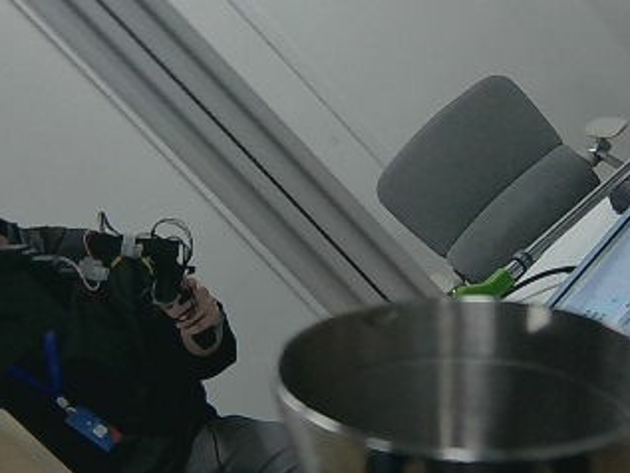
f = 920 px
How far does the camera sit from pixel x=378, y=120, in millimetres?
2582mm
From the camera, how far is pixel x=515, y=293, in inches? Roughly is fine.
52in
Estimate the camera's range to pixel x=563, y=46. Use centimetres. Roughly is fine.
269cm
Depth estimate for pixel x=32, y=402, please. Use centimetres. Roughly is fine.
147cm
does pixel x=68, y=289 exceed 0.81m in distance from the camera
Yes
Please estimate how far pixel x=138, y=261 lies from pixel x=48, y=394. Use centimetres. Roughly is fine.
39cm
